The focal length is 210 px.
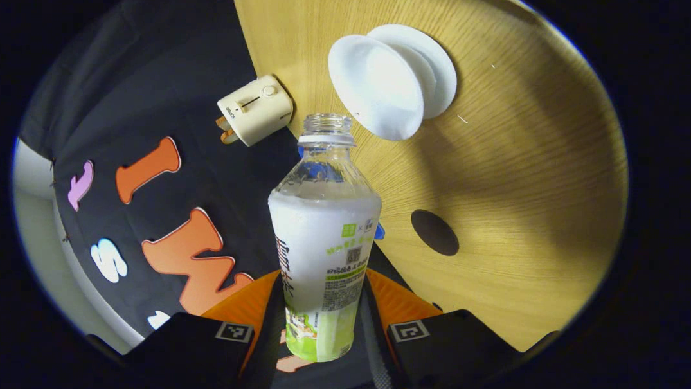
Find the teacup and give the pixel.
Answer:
(376, 87)

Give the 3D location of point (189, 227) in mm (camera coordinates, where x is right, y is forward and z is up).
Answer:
(-483, 504, -126)

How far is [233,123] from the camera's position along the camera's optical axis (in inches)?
15.21

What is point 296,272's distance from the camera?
0.108 meters

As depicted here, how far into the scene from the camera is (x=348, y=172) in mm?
109

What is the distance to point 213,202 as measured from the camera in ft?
1.820

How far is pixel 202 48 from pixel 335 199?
979 millimetres

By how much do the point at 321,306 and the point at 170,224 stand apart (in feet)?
2.168

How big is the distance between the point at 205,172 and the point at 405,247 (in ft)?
2.171

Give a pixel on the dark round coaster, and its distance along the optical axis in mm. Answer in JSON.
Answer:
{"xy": [434, 232], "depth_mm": 319}

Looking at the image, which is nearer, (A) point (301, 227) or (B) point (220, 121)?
(A) point (301, 227)

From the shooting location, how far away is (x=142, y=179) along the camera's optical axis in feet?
1.535

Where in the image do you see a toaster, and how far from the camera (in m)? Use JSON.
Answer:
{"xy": [254, 110], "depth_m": 0.396}

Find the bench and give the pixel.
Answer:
(519, 176)

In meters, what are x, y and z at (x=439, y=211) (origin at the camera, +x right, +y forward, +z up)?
(0.137, 0.277, -0.029)

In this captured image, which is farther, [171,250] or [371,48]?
[171,250]

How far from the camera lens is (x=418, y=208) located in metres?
0.324

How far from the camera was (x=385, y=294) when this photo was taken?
0.118 meters

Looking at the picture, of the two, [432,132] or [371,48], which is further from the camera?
[432,132]

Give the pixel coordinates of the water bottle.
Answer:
(323, 240)

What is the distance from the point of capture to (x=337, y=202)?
95mm

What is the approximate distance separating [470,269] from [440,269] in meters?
0.107
